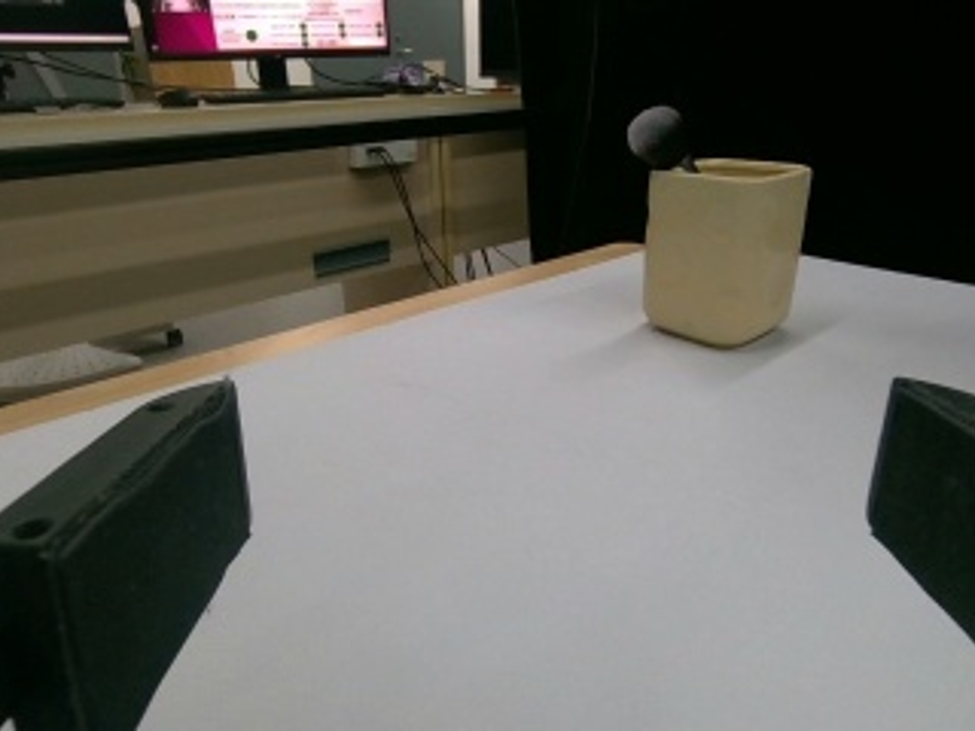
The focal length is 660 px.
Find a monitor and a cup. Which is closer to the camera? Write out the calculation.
Monitor: pixel (226, 38), depth ≈ 162.0 cm
Cup: pixel (729, 208), depth ≈ 39.3 cm
Compare the depths: 39.3 < 162.0
Answer: cup
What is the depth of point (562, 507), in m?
0.28
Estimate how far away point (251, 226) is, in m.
1.46
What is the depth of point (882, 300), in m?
0.51
